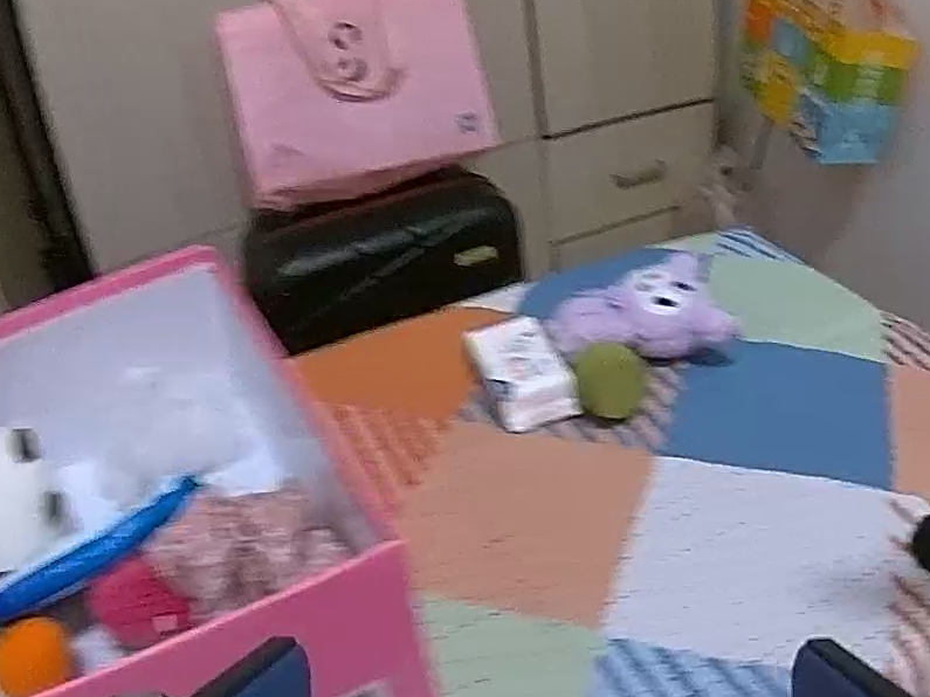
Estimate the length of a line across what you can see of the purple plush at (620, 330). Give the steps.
Actual size ~ 9.4 cm
Edges: (564, 354), (708, 293)
Apparent size = sqrt((708 - 564)**2 + (354 - 293)**2) = 156 px
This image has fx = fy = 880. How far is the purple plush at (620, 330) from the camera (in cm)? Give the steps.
Distance = focal length * actual size / apparent size = 880 * 9.4 / 156 = 53.0 cm
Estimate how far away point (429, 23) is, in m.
1.015
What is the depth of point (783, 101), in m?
1.097
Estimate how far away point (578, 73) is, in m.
1.265
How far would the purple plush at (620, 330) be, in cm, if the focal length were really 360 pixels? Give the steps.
Distance = focal length * actual size / apparent size = 360 * 9.4 / 156 = 21.7 cm
